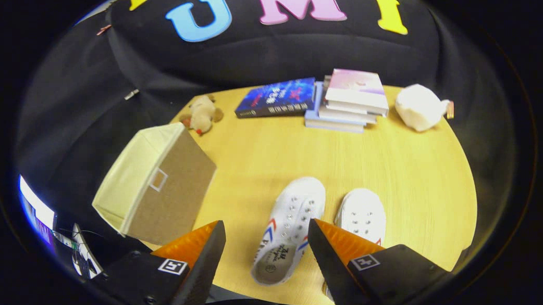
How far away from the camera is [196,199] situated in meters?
0.364

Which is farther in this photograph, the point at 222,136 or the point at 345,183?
the point at 222,136

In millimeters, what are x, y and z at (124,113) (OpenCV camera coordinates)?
(-979, -313, 801)

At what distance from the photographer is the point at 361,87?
411mm

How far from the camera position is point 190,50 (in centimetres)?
66.7

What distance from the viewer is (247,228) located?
31.3 cm

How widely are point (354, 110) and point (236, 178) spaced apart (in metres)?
0.357

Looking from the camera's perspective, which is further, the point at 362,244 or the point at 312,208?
the point at 312,208

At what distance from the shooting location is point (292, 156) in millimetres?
415

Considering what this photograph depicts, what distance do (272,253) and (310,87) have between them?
52.5 centimetres

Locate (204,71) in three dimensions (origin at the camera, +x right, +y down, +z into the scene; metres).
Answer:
(-0.363, -0.509, 0.783)

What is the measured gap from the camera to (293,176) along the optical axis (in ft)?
1.225

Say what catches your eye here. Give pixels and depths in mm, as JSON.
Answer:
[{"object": "desk", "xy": [397, 170], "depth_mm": 308}, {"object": "storage box", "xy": [155, 183], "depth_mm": 250}]

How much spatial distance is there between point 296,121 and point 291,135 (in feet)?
0.223

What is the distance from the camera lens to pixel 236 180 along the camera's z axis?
0.408 meters

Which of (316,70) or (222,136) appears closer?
(222,136)

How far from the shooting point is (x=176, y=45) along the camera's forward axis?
0.632 m

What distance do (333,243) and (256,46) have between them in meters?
0.813
